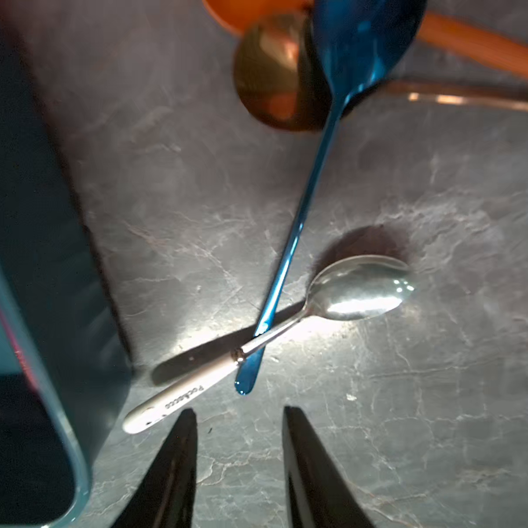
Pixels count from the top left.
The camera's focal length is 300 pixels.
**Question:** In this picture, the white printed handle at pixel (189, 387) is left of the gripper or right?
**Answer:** left

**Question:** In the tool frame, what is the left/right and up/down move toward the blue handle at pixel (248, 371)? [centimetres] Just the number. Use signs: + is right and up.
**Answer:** 0.5, -4.8

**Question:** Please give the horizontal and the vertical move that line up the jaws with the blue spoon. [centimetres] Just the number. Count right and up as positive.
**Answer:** 4.6, 11.0

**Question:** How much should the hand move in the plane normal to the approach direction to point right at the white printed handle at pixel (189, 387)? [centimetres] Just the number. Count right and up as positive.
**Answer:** -3.1, -5.8

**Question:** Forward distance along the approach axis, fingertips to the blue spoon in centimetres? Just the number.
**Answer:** 7.5

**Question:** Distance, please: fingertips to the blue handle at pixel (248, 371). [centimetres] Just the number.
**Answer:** 8.3

